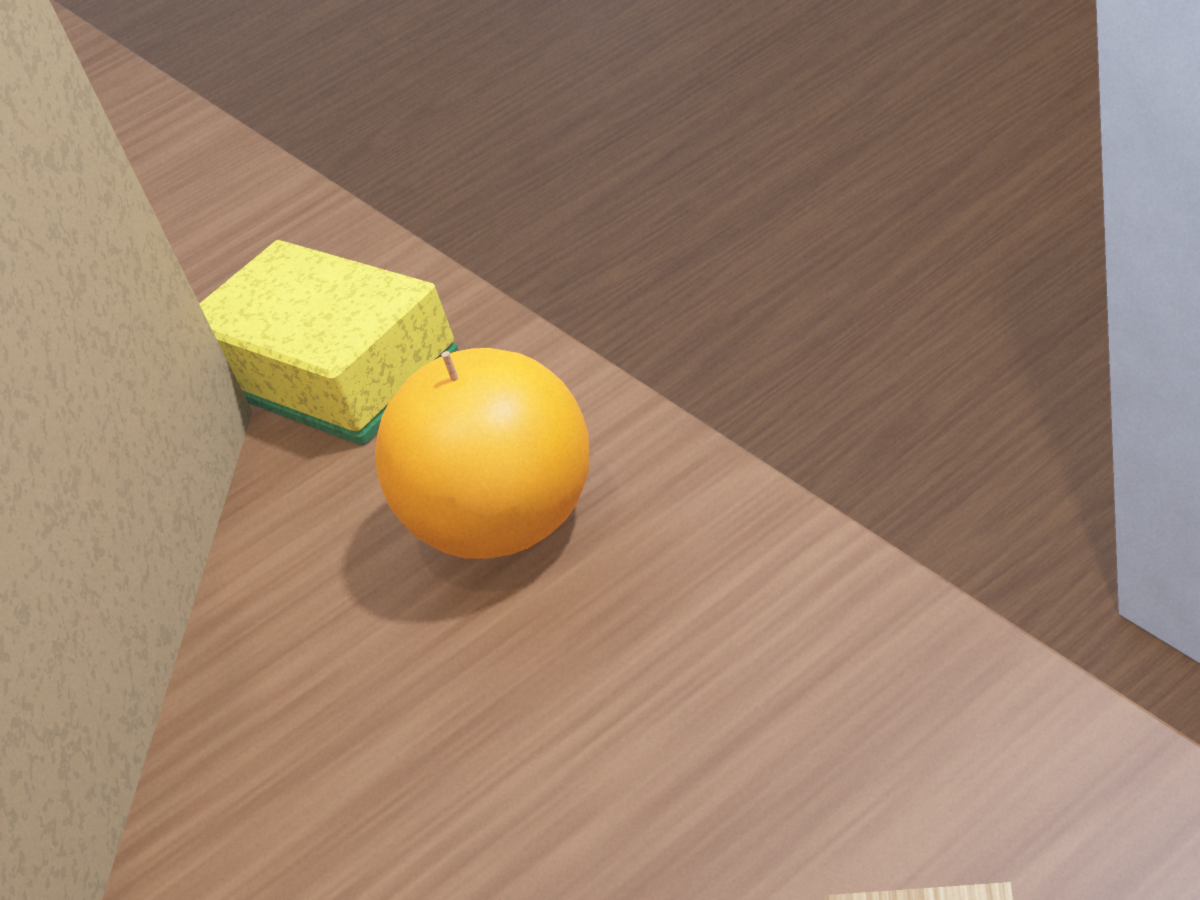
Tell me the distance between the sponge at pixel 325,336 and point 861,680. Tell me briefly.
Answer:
Estimated: 24.4 cm.
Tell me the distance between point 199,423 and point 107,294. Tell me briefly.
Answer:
Estimated: 7.1 cm.
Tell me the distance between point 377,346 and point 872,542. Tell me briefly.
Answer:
Estimated: 19.9 cm.
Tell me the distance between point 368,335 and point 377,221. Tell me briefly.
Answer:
Estimated: 14.1 cm.
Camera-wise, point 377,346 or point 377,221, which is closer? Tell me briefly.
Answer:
Point 377,346 is the nearer one.
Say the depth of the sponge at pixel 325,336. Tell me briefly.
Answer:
Roughly 59.9 cm.
